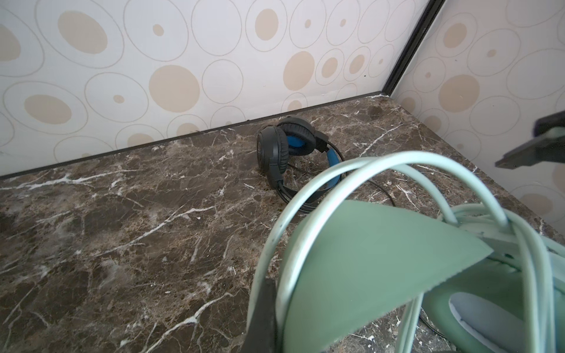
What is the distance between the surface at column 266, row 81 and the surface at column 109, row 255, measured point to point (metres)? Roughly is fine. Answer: 0.49
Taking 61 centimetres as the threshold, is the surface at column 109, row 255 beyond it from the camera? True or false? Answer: False
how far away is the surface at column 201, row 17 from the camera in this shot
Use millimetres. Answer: 384
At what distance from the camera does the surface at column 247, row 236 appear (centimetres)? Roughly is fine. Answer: 37
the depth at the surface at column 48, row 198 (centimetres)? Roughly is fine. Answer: 37
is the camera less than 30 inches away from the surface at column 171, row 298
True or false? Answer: True
